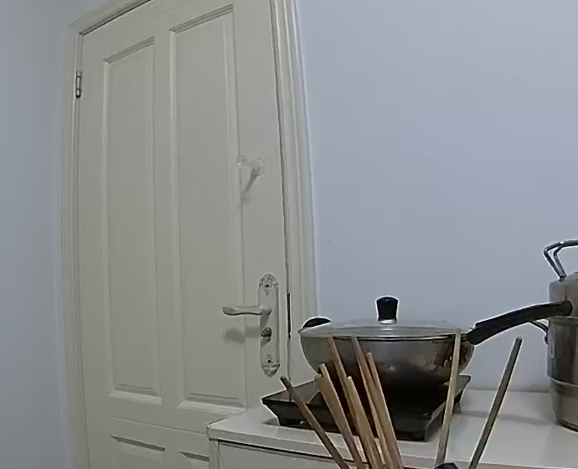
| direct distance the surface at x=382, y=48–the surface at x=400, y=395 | 0.8 m |
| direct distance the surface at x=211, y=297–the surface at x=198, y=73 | 0.7 m |
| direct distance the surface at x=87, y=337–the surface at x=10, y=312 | 0.3 m |
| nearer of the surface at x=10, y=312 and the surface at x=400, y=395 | The surface at x=400, y=395 |
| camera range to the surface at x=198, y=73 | 1.5 m |
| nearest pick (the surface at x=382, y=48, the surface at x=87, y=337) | The surface at x=382, y=48 |
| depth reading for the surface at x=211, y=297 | 1.4 m |
